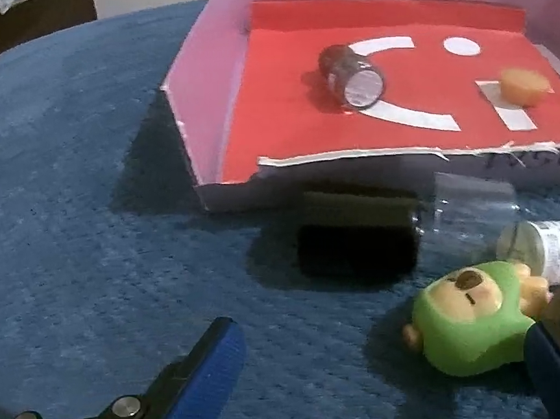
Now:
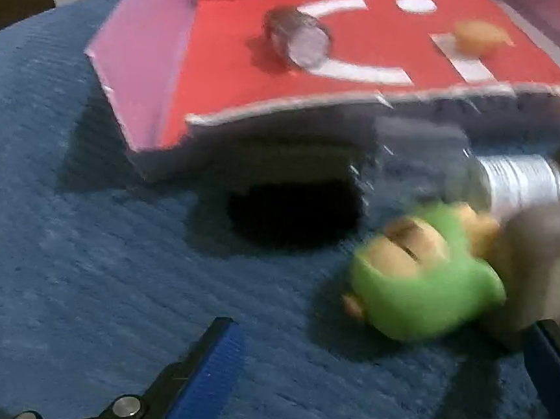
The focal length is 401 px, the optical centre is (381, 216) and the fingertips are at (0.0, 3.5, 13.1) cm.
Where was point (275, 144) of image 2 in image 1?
[341, 189]
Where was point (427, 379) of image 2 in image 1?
[469, 411]
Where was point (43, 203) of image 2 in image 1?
[98, 219]
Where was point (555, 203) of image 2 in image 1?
out of view
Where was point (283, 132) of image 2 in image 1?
[344, 176]
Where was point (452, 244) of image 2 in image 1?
[506, 294]
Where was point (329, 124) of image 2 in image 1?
[389, 171]
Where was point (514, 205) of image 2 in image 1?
out of view
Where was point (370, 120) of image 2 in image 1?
[429, 173]
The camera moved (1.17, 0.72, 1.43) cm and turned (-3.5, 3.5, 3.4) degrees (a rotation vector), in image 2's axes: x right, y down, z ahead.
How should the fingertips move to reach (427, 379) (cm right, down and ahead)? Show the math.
Match in image 1: (469, 411)
Lens distortion: too large to triangulate
Depth: about 11.8 cm
Right of the camera: about 1.5 cm
Down from the camera: about 5.2 cm
Offset = (right, down, depth) - fingertips = (1.5, 5.2, 11.8) - (0.0, 3.5, 13.1) = (1.5, 1.7, -1.3) cm
Between the fingers? maybe
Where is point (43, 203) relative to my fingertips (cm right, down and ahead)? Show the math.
Match in image 1: (98, 219)
Lens distortion: too large to triangulate
Depth: about 14.2 cm
Right of the camera: about -16.3 cm
Down from the camera: about -0.6 cm
Offset = (right, down, depth) - fingertips = (-16.3, -0.6, 14.2) - (0.0, 3.5, 13.1) = (-16.3, -4.1, 1.1) cm
Between the fingers? no
